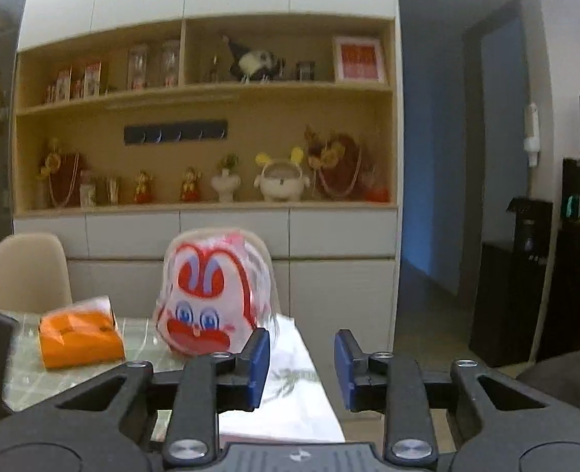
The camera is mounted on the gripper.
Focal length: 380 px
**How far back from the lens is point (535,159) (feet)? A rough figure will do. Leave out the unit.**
6

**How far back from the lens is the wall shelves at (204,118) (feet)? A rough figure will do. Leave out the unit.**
5

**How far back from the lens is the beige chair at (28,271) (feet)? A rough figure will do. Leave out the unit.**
4

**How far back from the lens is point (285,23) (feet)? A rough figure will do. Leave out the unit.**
5

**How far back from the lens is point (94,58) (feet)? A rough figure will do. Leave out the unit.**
5

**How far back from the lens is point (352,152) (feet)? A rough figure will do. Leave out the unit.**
5

